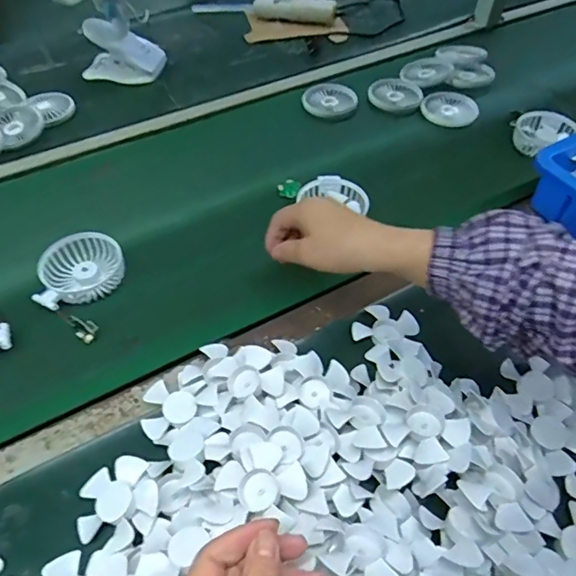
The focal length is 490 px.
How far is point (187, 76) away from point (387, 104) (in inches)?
14.34

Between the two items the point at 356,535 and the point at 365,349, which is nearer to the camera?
the point at 356,535

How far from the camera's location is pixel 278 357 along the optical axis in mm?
490

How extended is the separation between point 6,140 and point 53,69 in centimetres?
25.1

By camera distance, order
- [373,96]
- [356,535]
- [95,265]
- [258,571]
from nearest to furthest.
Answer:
[258,571], [356,535], [95,265], [373,96]

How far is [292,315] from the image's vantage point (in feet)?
1.76

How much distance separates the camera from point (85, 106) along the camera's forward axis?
83.2cm

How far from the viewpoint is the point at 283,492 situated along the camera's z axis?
14.72 inches

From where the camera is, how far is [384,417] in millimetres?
432

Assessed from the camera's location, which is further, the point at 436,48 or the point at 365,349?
the point at 436,48

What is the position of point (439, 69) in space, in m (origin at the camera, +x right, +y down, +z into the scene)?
(0.267, -0.386, 0.864)

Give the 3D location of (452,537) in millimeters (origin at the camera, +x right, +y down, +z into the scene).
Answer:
(126, 192, 375)

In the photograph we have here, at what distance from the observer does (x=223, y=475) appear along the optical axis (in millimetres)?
394

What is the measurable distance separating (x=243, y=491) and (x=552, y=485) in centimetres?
26.2

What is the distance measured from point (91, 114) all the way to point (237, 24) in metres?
0.42

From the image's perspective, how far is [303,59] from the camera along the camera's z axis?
92.6 cm

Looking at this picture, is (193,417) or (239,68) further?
(239,68)

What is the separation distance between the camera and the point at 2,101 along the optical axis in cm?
81.7

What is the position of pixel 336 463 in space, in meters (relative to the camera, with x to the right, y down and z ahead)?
(0.041, 0.148, 0.411)

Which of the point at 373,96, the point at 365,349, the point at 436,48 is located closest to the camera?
the point at 365,349

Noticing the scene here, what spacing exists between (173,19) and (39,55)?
295 mm

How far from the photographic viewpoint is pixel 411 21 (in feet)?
3.52

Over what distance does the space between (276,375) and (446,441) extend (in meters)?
0.16
